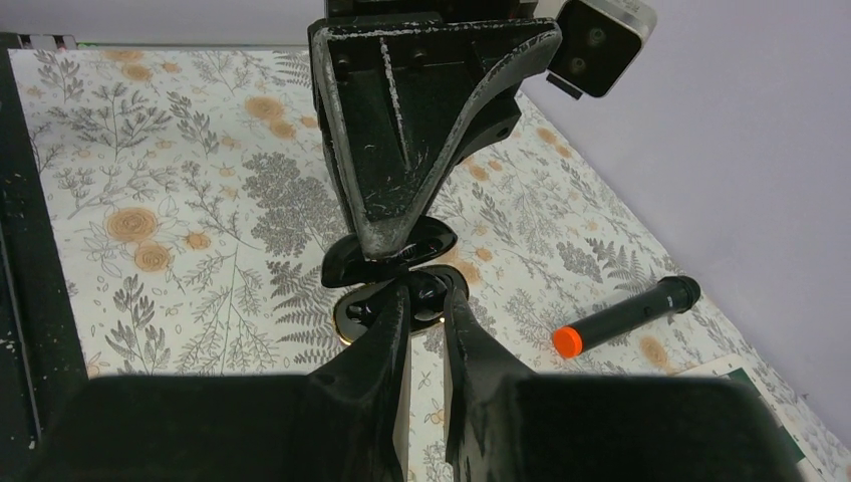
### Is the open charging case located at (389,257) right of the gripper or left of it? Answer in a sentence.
Pretty sure it's left.

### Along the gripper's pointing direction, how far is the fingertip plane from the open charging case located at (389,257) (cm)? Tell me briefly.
Something like 1.1 cm.

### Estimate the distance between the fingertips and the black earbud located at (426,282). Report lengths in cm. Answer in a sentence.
That's about 0.6 cm.

